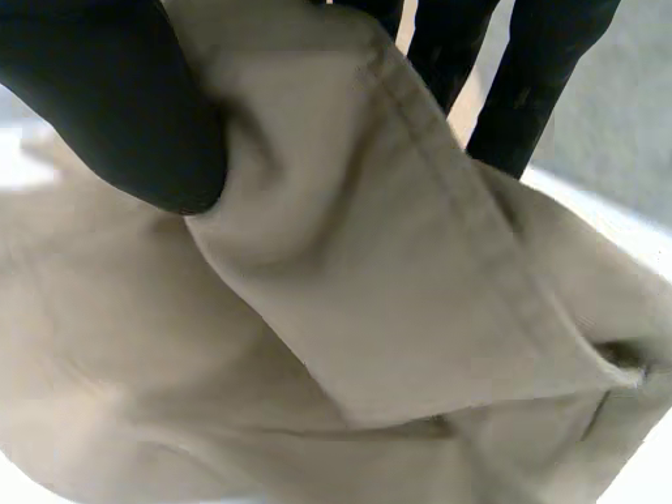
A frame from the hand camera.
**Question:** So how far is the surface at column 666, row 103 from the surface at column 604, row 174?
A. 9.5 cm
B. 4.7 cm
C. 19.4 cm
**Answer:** A

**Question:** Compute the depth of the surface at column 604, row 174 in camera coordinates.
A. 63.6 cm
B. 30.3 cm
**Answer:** A

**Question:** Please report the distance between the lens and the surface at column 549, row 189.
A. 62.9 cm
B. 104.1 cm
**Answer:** A

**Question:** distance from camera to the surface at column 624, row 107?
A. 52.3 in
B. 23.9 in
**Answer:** B

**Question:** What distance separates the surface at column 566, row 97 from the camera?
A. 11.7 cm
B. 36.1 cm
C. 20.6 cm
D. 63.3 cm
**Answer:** D

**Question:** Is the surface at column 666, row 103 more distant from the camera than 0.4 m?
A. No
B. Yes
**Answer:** B

